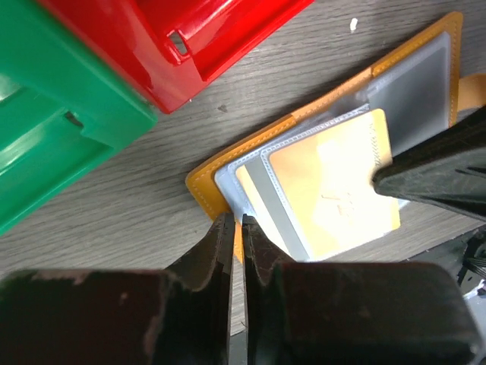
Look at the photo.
Q1. To move the pale yellow credit card located at (324, 171) to the centre of the picture, should it be slid right or left?
A1. left

Q2. To get farther from the pale yellow credit card located at (324, 171), which way should the gripper slide sideways in the camera's view, left or right?
A2. left

Q3. Pulling the small green plastic bin located at (41, 56) toward the side edge of the photo it's closest to: right or left?
A3. left

